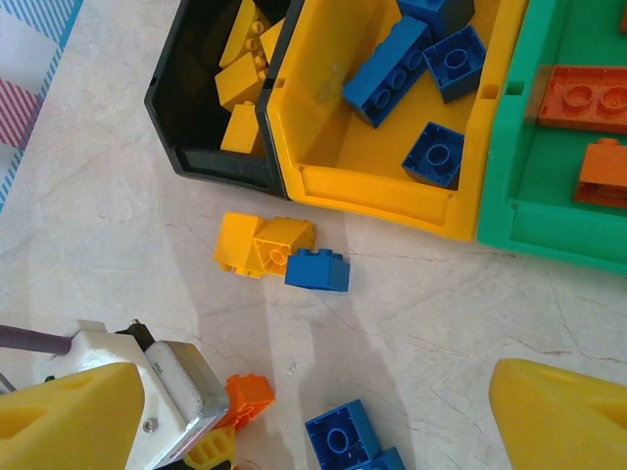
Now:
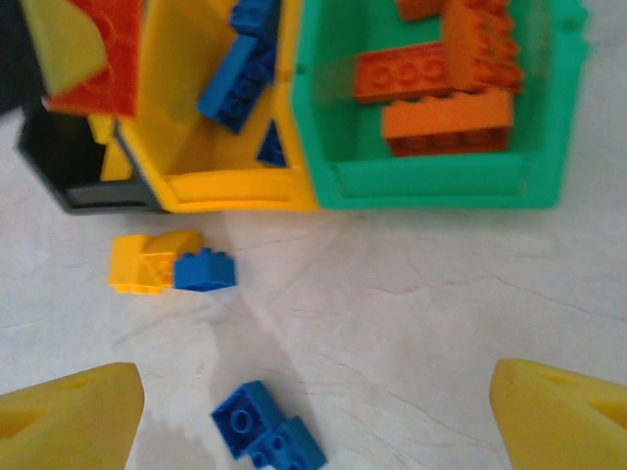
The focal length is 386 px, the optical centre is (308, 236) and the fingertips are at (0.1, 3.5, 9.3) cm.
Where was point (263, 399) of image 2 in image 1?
[363, 422]
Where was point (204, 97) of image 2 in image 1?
[351, 81]
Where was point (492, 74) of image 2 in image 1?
out of view
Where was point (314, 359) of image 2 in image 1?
[425, 395]
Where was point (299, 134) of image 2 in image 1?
[487, 162]
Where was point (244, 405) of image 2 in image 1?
[342, 425]
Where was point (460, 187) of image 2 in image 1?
out of view
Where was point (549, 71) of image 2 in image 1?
out of view
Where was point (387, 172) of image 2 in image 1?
[578, 225]
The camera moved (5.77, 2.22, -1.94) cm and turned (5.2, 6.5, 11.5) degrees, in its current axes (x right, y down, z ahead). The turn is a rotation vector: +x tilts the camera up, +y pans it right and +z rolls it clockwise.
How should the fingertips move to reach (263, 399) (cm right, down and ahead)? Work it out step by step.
Same point in image 1: (363, 422)
Lens distortion: small
Corrected for the turn = (363, 422) rotated by (-5.2, -6.5, -11.5) degrees = (361, 453)
Parallax in x = 361 − 263 = 98 px
Pixels from centre = 361 − 308 = 53 px
Depth = (focal length × move right − pixels from centre × move ahead) / parallax = (386 × 5.77 − 53 × (-1.94)) / 98 = (2227.22 − (-102.82)) / 98 = 2330.04 / 98 = 23.8 cm
Right of the camera = (x − centre x) × depth / focal length = (263 − 308) × 23.8 / 386 = -2.8 cm
Down from the camera = (y − centre y) × depth / focal length = (399 − 236) × 23.8 / 386 = 10.1 cm
From the fingertips = (right, down, depth) − fingertips = (-2.8, 10.1, 23.8) − (0.1, 3.5, 9.3) = (-2.9, 6.6, 14.5) cm
If I closed now, would that point be between the fingertips? no
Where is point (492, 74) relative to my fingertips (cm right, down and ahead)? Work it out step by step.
Same point in image 1: out of view, so can't triangulate
Depth by eye ≈ 19.5 cm
Right of the camera ≈ 9.4 cm
Down from the camera ≈ -8.3 cm
From the fingertips = (right, down, depth) − fingertips = (9.4, -8.3, 19.5) − (0.1, 3.5, 9.3) = (9.3, -11.8, 10.2) cm
If I closed now, would that point be between the fingertips? no
